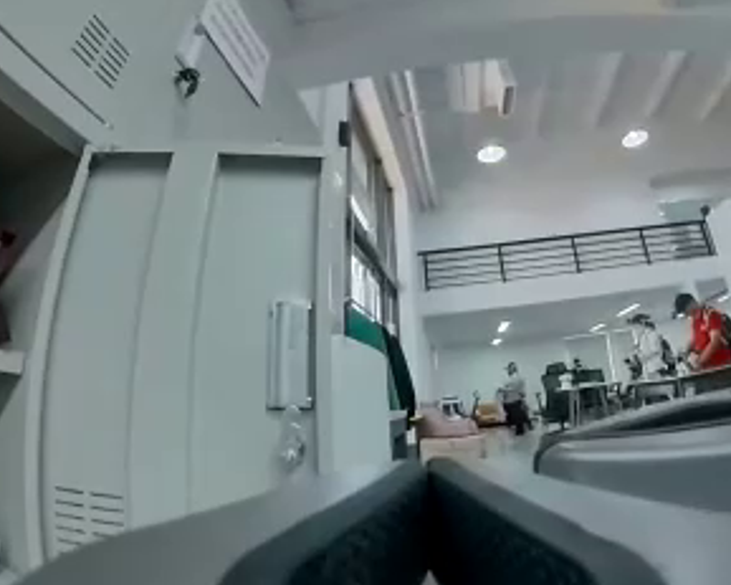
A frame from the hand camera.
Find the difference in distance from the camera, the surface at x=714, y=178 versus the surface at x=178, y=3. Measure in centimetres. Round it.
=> Depth difference is 485 centimeters.
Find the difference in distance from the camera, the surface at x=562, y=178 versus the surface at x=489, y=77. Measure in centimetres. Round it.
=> Depth difference is 173 centimeters.
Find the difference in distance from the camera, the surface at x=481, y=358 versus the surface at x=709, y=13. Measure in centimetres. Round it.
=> Depth difference is 528 centimeters.
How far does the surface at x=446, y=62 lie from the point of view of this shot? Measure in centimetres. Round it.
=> I'd say 162 centimeters.
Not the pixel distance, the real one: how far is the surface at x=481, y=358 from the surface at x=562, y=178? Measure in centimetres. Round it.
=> 367 centimeters or so.
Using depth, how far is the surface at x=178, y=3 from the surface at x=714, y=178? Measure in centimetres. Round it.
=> Roughly 862 centimeters in a straight line.
